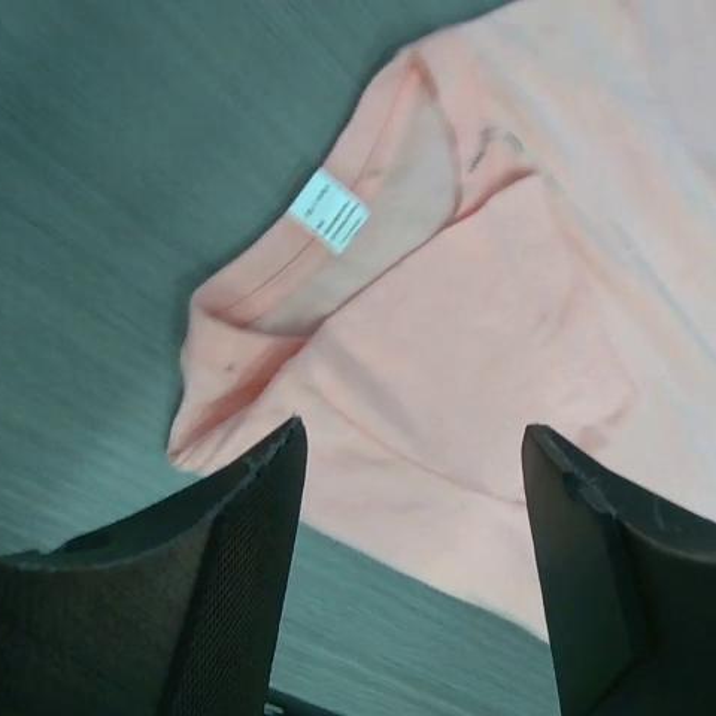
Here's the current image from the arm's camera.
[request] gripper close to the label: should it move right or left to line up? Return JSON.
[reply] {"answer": "left"}
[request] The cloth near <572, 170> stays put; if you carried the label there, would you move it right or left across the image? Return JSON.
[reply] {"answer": "right"}
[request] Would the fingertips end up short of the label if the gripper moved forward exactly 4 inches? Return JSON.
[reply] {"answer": true}
